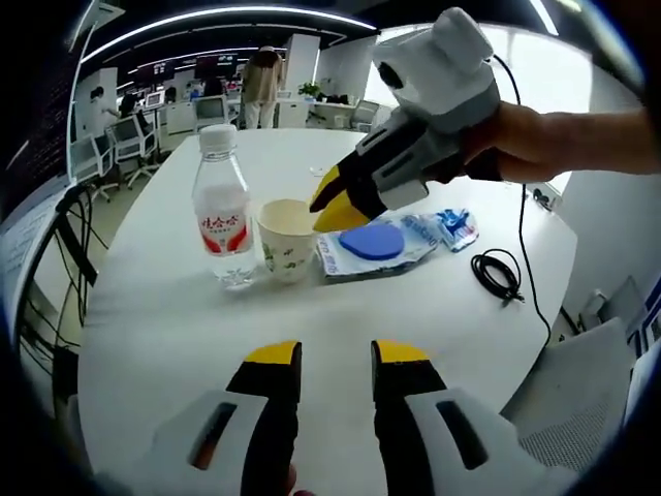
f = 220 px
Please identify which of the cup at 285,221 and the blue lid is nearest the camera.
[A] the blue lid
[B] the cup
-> B
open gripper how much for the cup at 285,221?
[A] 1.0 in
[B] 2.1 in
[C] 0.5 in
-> B
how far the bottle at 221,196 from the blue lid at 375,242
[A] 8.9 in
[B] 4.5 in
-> A
